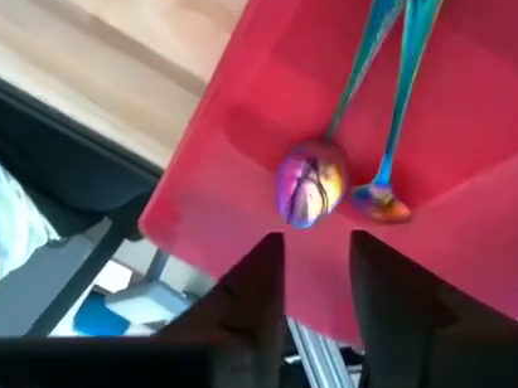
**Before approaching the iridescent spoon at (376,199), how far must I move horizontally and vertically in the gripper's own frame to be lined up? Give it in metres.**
Right by 0.040 m and down by 0.028 m.

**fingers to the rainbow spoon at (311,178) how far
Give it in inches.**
3.0 in.

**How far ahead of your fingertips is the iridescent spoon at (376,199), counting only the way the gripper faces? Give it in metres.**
0.098 m.

